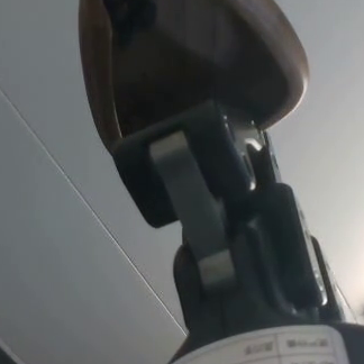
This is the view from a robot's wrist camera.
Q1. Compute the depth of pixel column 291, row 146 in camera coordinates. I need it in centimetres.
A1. 165.9 cm

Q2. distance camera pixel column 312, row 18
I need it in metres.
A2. 1.515 m

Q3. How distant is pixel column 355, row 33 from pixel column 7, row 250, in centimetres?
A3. 96.0 cm

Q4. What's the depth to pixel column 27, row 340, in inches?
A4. 71.2 in

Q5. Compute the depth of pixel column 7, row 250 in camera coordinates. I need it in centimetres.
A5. 166.9 cm

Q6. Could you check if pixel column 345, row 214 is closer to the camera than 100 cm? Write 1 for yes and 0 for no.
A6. 0

